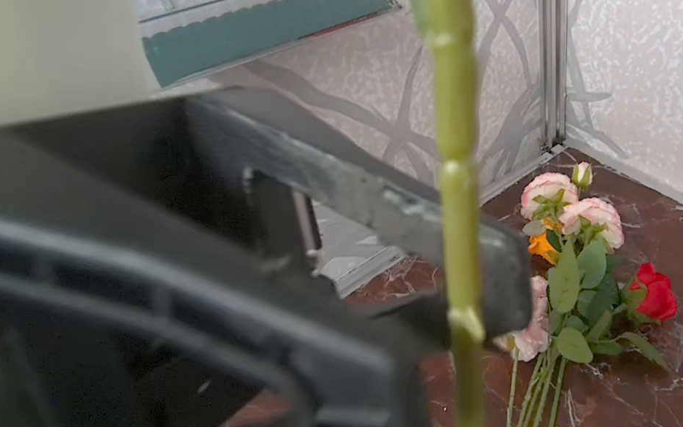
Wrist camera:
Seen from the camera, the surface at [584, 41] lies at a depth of 27.4 inches.
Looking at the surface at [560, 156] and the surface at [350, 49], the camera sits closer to the surface at [350, 49].
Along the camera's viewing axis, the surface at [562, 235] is 22.9 inches out.
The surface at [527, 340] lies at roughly 18.7 inches from the camera.
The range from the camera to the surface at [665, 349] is 18.7 inches.
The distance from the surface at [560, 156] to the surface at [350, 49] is 15.0 inches.
